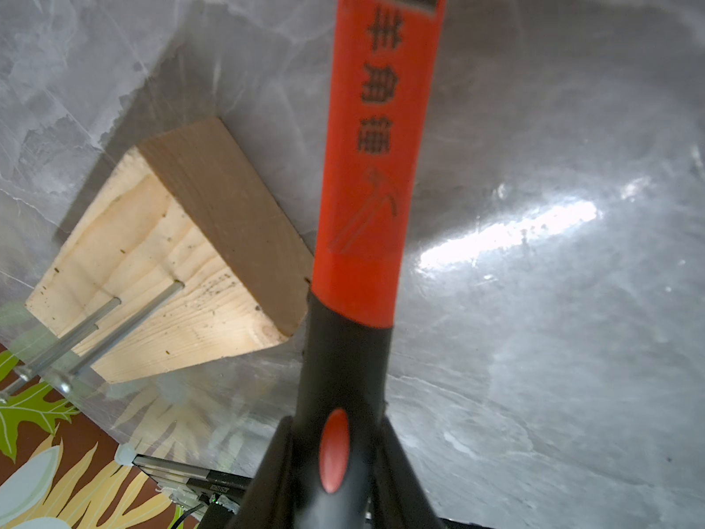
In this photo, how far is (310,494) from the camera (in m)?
0.068

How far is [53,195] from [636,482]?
35.5cm

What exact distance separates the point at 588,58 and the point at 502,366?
0.109m

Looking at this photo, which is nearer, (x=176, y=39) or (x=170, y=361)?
(x=176, y=39)

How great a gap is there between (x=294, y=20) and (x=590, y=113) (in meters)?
0.086

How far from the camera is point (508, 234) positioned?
10.6 cm

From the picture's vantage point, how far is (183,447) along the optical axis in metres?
0.392

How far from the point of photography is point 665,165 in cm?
8.4

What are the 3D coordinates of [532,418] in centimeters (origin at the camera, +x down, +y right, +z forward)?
(6.9, 8.6, 15.0)

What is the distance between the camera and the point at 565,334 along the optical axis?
120mm

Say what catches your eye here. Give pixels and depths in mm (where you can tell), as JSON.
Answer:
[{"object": "nails", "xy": [130, 322]}, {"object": "wood block", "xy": [166, 276], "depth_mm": 112}]

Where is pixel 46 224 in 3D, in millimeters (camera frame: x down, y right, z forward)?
(-27, -221, 196)

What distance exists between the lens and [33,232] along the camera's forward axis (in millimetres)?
209

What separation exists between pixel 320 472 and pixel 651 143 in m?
0.112

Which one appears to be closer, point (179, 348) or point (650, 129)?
point (650, 129)

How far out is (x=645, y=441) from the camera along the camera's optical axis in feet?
0.449

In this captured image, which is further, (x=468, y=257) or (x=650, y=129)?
(x=468, y=257)

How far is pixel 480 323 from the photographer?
0.424ft
